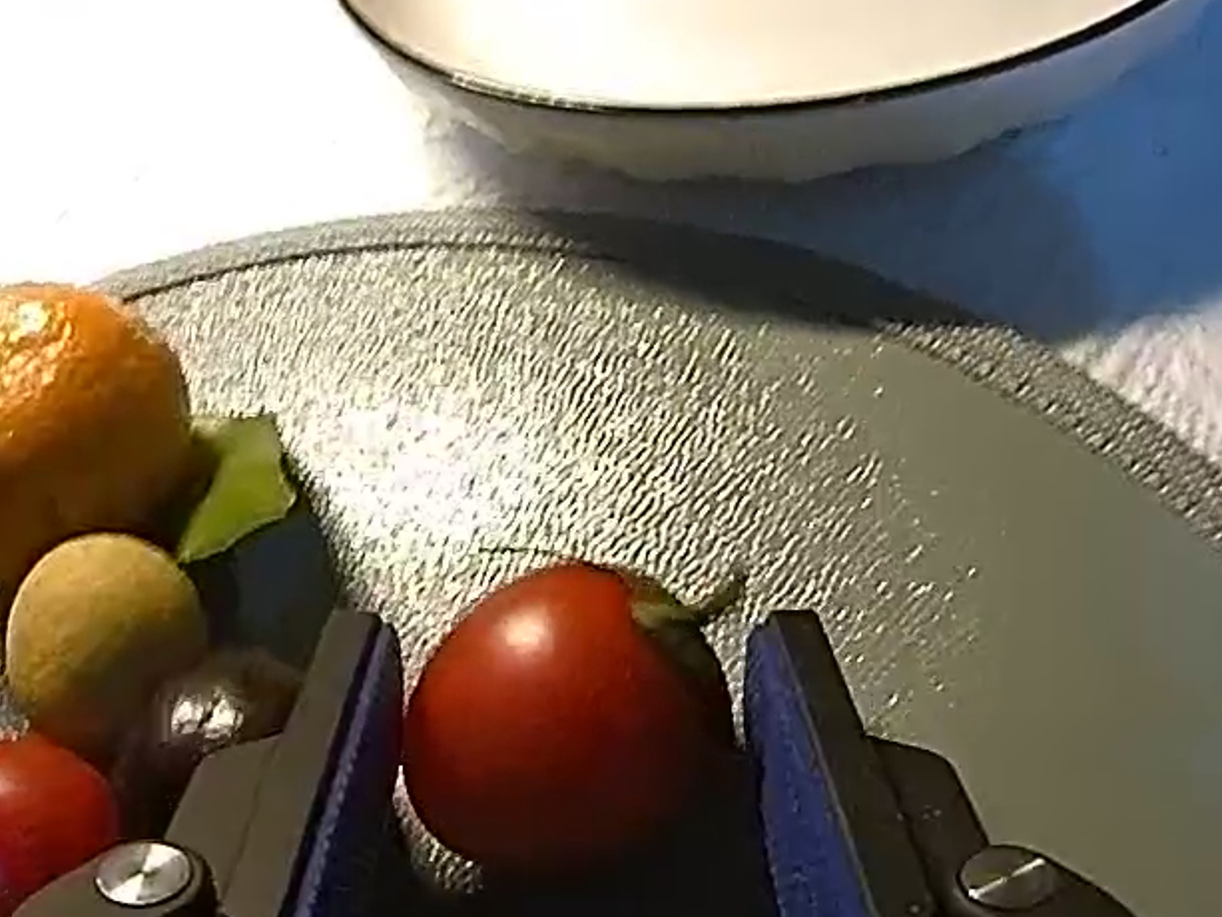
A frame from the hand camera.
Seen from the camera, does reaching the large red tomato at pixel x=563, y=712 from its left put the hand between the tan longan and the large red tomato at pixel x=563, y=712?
Yes.
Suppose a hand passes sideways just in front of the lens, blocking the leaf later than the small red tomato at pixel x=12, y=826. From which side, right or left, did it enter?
Left.
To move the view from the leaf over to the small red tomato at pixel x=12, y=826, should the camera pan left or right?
Left.
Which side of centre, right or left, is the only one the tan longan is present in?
Left.
